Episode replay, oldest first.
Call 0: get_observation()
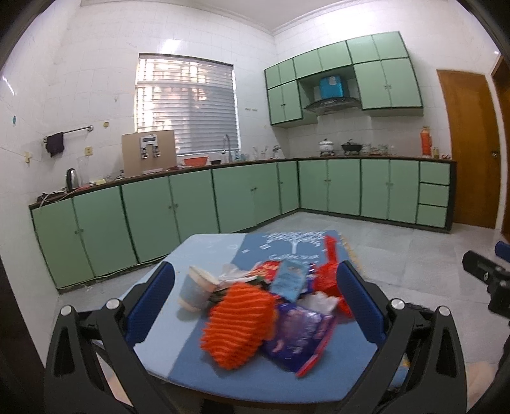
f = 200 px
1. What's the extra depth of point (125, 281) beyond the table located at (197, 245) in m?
approximately 0.60 meters
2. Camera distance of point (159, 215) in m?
approximately 1.54 meters
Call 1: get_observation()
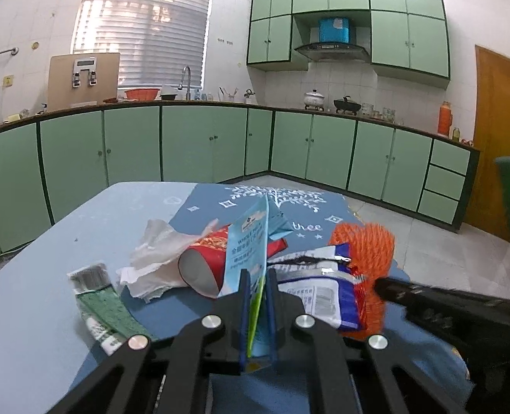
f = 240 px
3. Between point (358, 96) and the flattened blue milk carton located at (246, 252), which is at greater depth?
point (358, 96)
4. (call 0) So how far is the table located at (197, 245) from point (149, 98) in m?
approximately 2.07 meters
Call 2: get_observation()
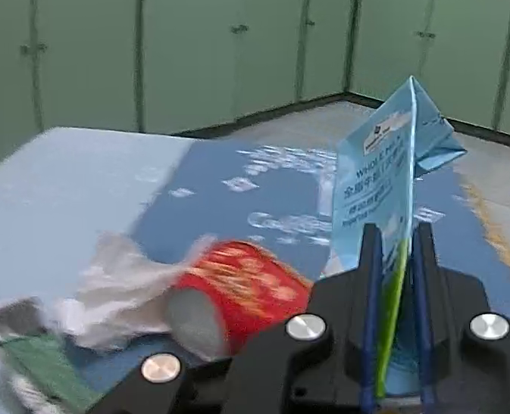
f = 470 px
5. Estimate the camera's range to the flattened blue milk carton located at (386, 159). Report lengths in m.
approximately 0.15 meters
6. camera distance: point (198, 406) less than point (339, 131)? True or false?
true
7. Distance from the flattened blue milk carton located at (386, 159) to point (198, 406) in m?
approximately 0.10 meters
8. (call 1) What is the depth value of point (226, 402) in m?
approximately 0.11 meters
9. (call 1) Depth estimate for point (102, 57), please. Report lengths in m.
approximately 1.16 meters
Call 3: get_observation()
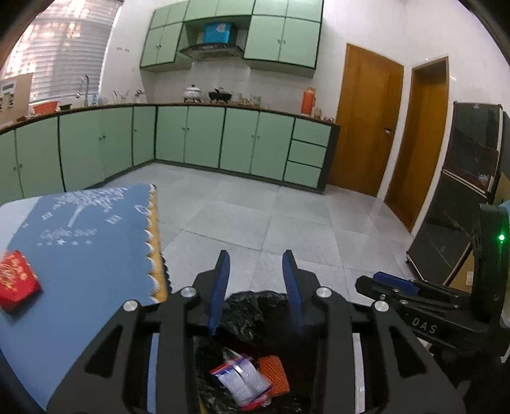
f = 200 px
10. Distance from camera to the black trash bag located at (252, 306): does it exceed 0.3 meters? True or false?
true
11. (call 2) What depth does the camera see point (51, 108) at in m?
approximately 1.54 meters
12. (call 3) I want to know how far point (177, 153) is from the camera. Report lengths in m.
approximately 2.21 meters
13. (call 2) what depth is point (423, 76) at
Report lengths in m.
approximately 2.29 meters
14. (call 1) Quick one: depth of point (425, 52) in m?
approximately 1.38 meters
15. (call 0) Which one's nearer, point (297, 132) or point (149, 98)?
point (149, 98)
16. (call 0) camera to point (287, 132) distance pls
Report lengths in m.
approximately 3.35 meters
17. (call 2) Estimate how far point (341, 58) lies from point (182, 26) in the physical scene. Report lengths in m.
approximately 1.12 meters
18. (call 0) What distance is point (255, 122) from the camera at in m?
approximately 2.85 meters
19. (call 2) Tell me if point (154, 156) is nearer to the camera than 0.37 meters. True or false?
false
